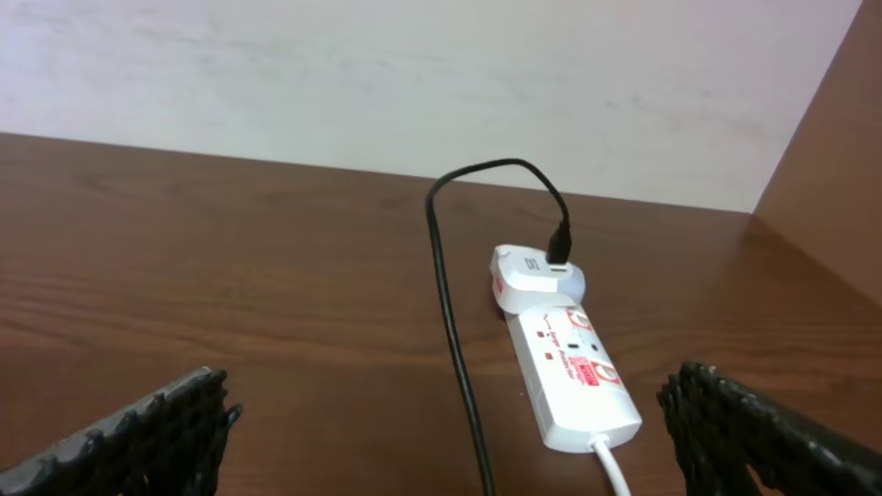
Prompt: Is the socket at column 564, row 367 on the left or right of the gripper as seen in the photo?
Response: right

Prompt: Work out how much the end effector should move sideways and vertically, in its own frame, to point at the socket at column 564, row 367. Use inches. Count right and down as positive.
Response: [3.3, 5.1]

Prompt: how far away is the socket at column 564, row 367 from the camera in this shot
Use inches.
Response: 11.9

